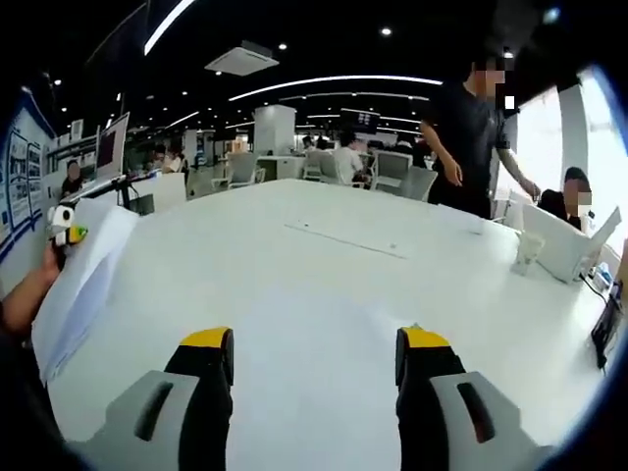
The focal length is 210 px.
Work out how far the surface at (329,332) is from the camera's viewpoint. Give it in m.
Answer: Roughly 0.198 m
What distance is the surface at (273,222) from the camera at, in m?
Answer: Roughly 0.491 m
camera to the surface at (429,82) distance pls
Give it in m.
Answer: Roughly 2.490 m
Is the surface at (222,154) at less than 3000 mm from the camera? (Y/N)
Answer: N
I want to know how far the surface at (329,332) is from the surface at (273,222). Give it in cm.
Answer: Roughly 34.2 cm
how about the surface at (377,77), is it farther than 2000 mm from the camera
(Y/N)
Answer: Y
